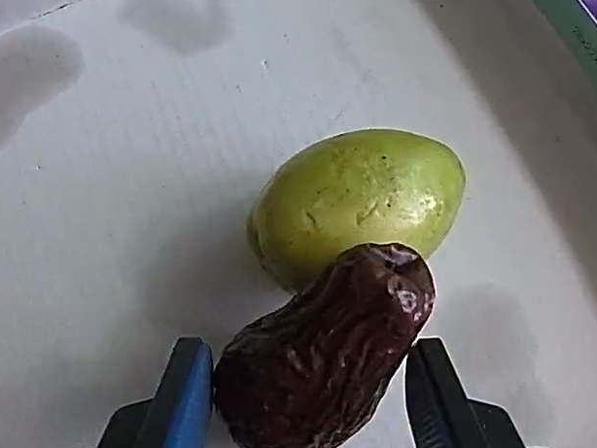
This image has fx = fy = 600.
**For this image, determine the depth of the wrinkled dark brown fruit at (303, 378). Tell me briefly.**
0.110 meters.

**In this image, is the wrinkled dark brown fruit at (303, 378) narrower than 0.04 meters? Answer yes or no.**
Yes

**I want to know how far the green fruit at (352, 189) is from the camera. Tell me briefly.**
Approximately 0.130 meters.

